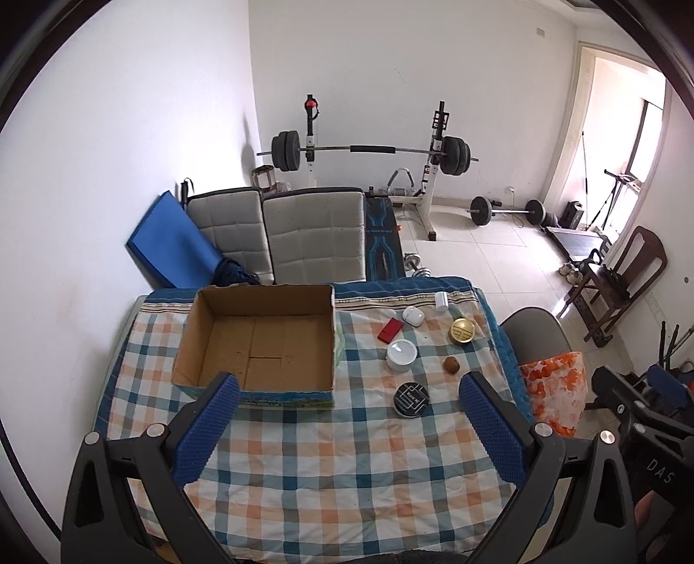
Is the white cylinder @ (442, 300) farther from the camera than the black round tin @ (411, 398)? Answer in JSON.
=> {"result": true}
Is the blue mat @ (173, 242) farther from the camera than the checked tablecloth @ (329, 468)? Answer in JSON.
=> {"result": true}
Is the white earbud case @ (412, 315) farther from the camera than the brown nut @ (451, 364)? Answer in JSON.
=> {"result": true}
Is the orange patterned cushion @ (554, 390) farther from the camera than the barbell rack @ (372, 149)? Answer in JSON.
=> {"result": false}
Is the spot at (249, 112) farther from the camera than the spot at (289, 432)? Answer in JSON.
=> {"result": true}
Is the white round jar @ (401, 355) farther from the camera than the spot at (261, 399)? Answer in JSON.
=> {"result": true}
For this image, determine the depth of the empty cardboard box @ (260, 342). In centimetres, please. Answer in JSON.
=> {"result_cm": 61.7}
